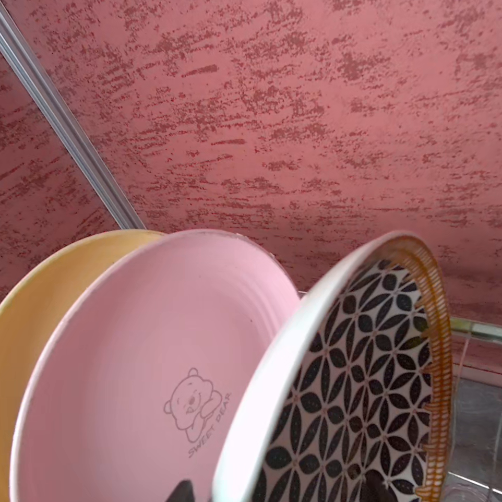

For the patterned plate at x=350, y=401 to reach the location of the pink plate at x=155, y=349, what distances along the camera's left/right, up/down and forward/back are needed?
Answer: Left: 9.7 centimetres, up: 1.8 centimetres, forward: 3.1 centimetres.
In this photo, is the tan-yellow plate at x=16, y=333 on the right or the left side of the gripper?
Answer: Left.
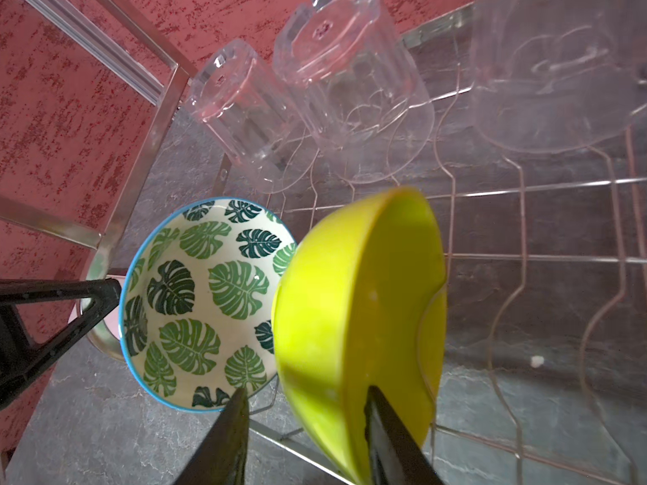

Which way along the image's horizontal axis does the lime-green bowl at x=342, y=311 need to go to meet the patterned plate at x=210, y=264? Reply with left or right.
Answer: Left.
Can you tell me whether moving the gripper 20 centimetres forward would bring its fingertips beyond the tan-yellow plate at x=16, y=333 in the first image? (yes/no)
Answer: Yes.
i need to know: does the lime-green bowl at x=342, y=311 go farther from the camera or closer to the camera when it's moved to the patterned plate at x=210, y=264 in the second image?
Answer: Farther.
